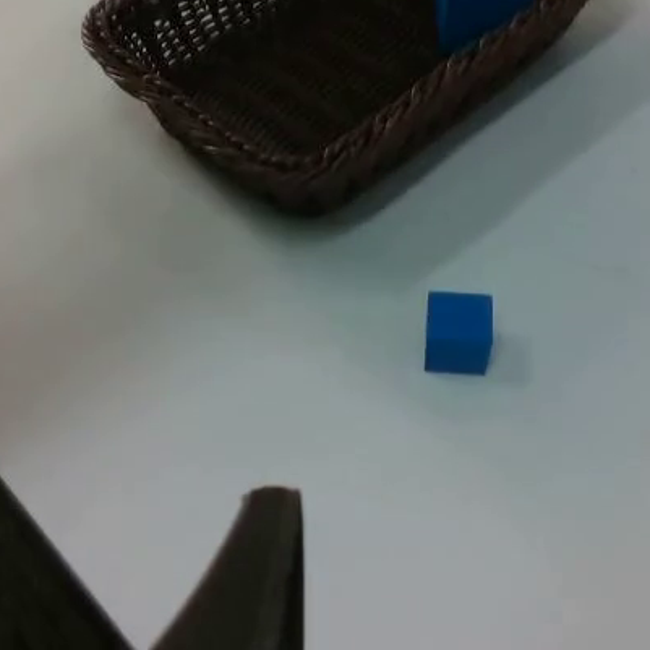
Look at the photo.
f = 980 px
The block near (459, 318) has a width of 2.9 centimeters.
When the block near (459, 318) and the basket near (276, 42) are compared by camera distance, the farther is the basket.
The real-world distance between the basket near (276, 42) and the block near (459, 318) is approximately 25.8 centimeters.
